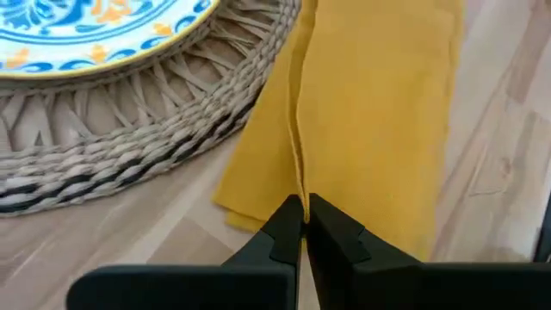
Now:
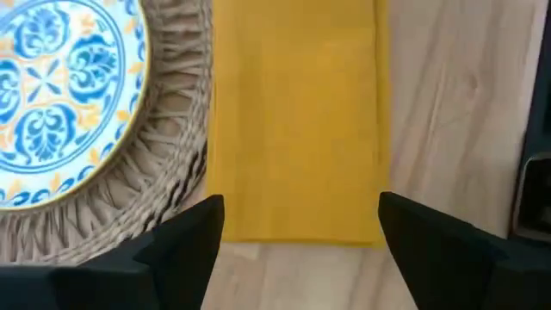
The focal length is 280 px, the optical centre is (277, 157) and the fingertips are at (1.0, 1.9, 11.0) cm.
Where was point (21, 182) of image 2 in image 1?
out of view
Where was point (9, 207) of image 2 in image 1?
out of view
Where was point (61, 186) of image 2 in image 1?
[26, 66]
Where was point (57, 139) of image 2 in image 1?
[49, 13]
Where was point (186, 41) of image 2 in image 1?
[260, 2]
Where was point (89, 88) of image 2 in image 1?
out of view
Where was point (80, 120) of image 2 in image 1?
[96, 9]
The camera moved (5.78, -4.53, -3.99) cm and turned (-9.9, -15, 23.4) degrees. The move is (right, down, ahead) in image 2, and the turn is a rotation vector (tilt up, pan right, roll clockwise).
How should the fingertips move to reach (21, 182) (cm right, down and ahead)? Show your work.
Match in image 1: out of view, so can't triangulate
Estimated depth ≈ 20.8 cm
Right of the camera ≈ -19.3 cm
Down from the camera ≈ 1.9 cm
From the fingertips = (right, down, depth) − fingertips = (-19.3, 1.9, 20.8) − (1.0, 1.9, 11.0) = (-20.3, 0.0, 9.8) cm
Would the fingertips close on that exact spot? no
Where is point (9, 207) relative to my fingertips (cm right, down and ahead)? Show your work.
Match in image 1: out of view, so can't triangulate
Estimated depth ≈ 20.0 cm
Right of the camera ≈ -19.5 cm
Down from the camera ≈ 3.7 cm
From the fingertips = (right, down, depth) − fingertips = (-19.5, 3.7, 20.0) − (1.0, 1.9, 11.0) = (-20.5, 1.8, 9.0) cm
Would the fingertips close on that exact spot? no
